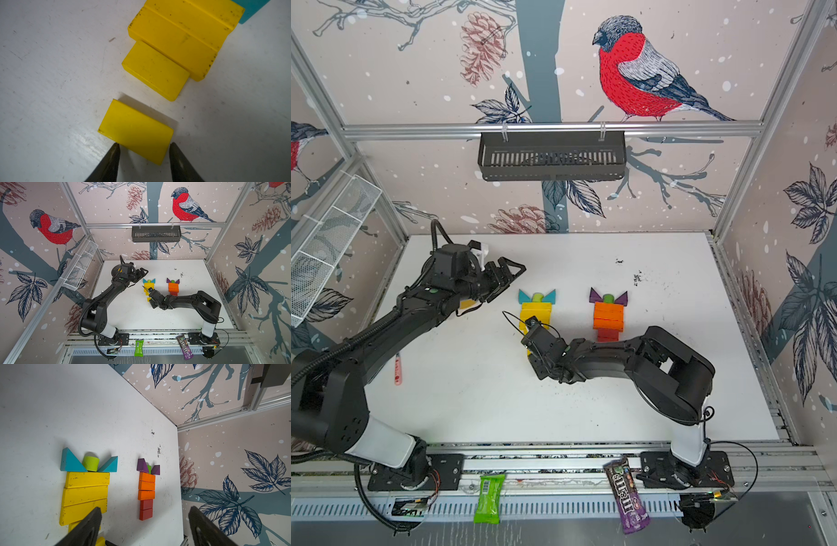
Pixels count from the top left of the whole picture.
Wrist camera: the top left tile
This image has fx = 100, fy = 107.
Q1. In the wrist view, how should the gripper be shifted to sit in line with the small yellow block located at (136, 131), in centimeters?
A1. Left: 0.8 centimeters, then up: 1.7 centimeters.

